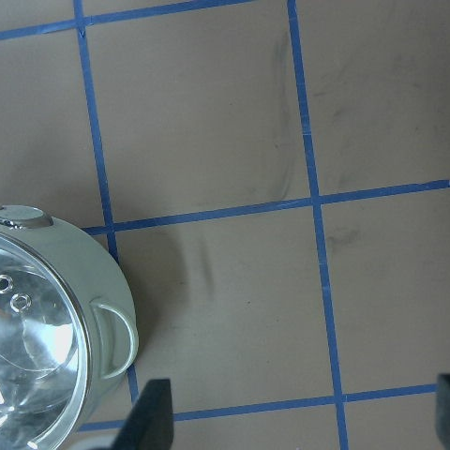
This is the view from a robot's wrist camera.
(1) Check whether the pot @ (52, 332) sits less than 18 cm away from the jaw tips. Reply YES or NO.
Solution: NO
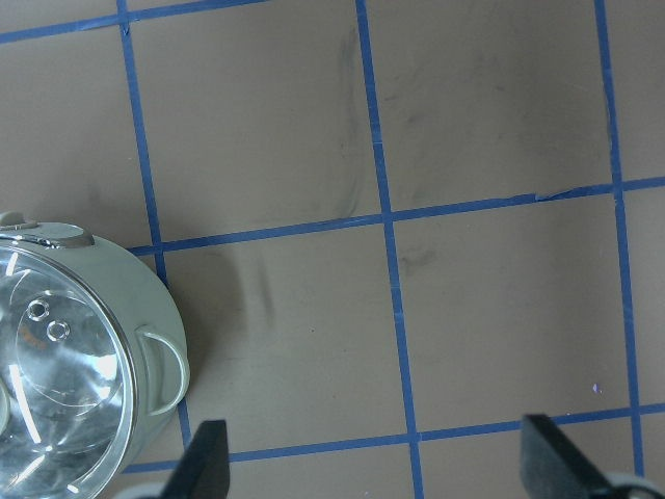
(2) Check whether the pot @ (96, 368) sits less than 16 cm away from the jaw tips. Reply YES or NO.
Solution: NO
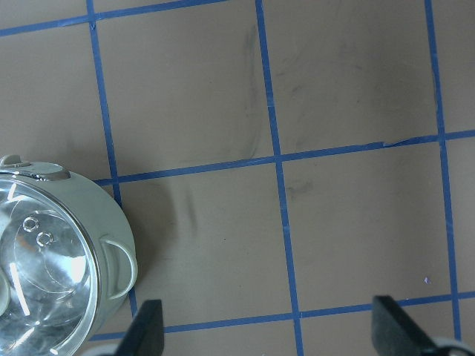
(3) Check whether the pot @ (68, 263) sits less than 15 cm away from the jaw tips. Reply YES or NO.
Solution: NO
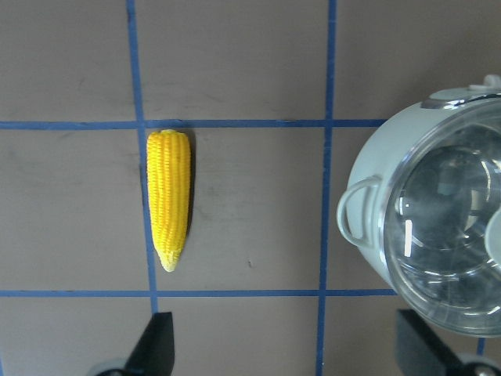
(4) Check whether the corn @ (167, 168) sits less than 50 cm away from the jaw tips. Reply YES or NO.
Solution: YES
